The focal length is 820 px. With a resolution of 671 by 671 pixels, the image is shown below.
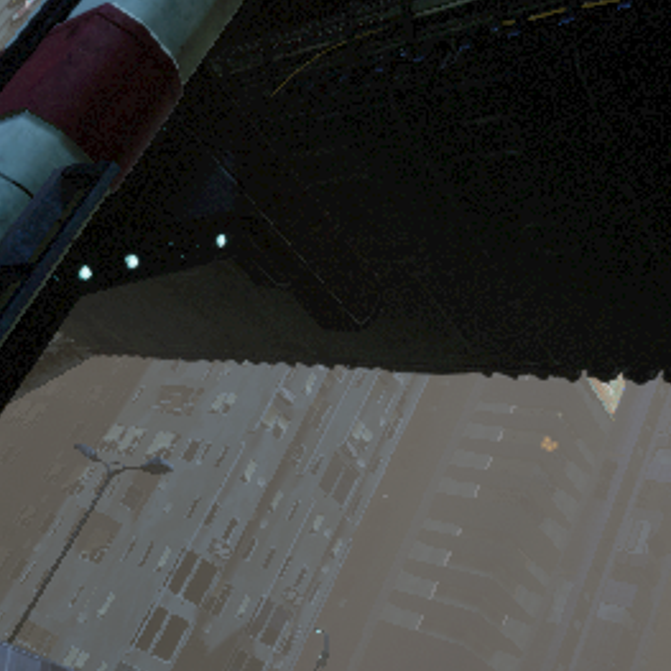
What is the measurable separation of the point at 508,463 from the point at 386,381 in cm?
2202

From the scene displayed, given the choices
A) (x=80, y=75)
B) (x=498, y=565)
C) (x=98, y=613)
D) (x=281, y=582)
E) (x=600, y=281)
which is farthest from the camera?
(x=498, y=565)

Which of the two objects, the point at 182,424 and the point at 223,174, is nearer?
the point at 223,174

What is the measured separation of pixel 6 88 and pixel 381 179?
132 inches

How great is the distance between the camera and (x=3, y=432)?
180 feet

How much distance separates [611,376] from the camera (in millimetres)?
9289

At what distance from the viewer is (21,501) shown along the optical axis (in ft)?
167

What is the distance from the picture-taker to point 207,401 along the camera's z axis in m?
45.9

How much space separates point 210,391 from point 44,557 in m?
13.0

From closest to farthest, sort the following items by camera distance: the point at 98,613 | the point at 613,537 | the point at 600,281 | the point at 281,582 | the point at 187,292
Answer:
the point at 600,281 → the point at 187,292 → the point at 98,613 → the point at 281,582 → the point at 613,537

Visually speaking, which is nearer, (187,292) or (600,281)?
(600,281)

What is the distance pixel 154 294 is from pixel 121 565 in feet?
102

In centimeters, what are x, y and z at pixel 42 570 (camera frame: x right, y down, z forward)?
(-1611, 1329, 4557)

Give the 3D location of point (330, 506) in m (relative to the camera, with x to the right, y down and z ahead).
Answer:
(-0.19, 10.07, 46.39)

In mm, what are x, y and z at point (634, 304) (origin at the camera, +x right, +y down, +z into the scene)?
(3019, -271, 8100)

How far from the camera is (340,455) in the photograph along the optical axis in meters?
46.9

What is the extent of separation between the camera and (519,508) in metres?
62.3

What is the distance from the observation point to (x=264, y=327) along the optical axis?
12709 millimetres

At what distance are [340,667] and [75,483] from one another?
26.1 m

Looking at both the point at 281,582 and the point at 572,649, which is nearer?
the point at 281,582

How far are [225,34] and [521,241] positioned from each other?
366 centimetres

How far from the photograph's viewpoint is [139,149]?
685 cm

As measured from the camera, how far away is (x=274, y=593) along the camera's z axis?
4341cm
